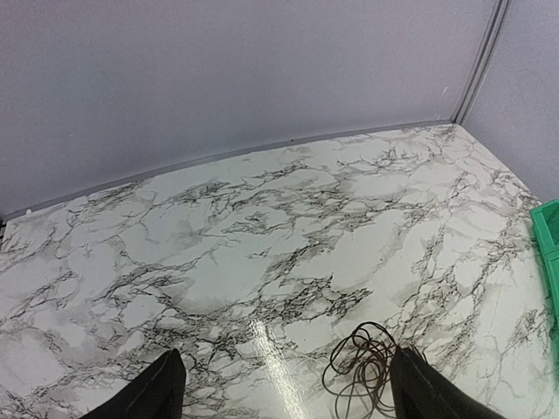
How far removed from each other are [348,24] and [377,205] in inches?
12.71

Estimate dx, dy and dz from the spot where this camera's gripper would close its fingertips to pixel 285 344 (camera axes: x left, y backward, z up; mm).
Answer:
(1, -219, -92)

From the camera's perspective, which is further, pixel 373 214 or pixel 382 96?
pixel 382 96

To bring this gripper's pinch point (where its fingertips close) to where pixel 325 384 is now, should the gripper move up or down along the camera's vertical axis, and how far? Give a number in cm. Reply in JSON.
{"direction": "down", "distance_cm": 13.0}

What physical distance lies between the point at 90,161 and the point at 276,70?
1.172 feet

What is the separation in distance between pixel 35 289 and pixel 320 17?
0.612 m

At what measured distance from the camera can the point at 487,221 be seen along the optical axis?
46.7 centimetres

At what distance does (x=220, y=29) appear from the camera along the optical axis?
37.0cm

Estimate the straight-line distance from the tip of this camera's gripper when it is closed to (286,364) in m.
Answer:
0.232

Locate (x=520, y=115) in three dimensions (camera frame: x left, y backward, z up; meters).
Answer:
(-0.613, -0.570, 0.260)

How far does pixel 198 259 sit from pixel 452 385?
35.2cm

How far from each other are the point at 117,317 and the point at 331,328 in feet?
0.861

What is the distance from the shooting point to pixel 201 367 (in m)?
0.285

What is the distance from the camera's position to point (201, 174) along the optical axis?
48.7 cm

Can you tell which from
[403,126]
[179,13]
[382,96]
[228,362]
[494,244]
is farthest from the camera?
[403,126]

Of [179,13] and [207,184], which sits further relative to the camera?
[207,184]

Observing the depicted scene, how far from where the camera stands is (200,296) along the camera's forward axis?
34.3 cm

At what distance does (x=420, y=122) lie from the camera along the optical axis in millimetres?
702

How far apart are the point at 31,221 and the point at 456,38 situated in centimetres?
96.8

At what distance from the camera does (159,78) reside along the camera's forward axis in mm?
388

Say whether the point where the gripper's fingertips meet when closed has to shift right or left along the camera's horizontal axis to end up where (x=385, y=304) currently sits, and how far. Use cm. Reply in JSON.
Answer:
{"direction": "right", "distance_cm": 12.8}

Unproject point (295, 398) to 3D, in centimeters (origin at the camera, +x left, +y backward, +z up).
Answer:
(-1.1, -27.1, -19.3)

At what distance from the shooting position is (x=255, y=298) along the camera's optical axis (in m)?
0.347

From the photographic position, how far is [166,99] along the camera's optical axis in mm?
419

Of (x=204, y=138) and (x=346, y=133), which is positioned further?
(x=346, y=133)

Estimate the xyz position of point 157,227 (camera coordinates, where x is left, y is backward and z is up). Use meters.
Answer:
(0.186, -0.405, -0.017)

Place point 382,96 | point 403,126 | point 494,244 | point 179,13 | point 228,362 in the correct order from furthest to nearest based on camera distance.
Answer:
point 403,126
point 382,96
point 494,244
point 179,13
point 228,362
